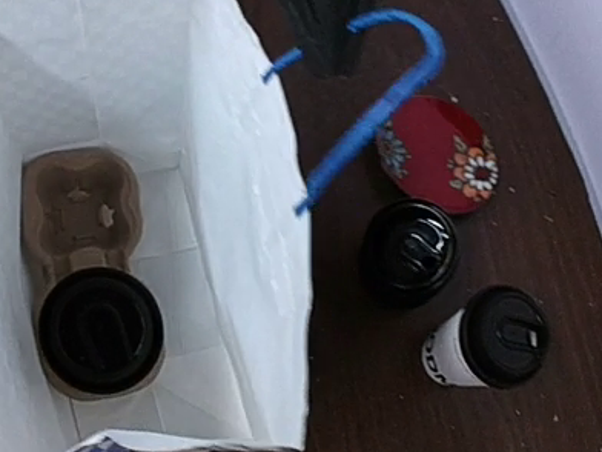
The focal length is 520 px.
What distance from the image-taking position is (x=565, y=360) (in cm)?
54.1

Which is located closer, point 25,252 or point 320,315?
point 25,252

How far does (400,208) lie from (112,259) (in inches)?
10.35

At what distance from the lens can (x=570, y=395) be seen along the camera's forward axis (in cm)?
52.5

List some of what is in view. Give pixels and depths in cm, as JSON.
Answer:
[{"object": "red flowered dish", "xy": [436, 156], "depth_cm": 59.5}, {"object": "brown pulp carrier", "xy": [76, 205], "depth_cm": 44.0}]

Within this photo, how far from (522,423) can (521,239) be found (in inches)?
8.52

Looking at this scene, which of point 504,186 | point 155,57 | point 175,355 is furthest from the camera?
point 504,186

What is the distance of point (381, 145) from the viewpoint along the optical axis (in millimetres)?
573

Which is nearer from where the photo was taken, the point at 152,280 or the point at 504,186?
the point at 152,280

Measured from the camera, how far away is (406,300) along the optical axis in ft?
1.561

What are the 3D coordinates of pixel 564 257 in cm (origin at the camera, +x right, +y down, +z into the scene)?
(32.9, 3.9, 59.4)

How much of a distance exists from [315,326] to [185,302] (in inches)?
4.99

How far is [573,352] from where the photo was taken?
0.548 m

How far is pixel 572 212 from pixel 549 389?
238 millimetres

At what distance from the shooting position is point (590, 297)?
0.582 m

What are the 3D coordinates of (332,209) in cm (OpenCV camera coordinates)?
(3.3, -1.7, 54.5)

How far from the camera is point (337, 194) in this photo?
21.80 inches

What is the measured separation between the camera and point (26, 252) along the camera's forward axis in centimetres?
40.2
